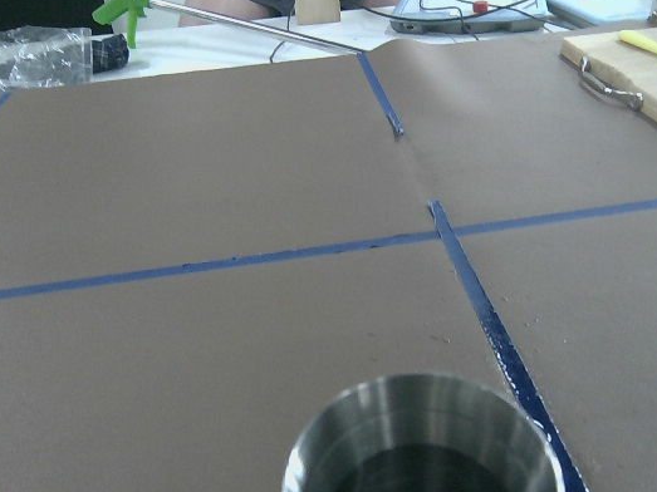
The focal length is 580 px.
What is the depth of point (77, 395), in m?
0.281
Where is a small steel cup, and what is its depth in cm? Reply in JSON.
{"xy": [400, 416], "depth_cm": 12.2}
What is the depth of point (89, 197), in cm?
44.6
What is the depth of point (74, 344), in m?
0.312
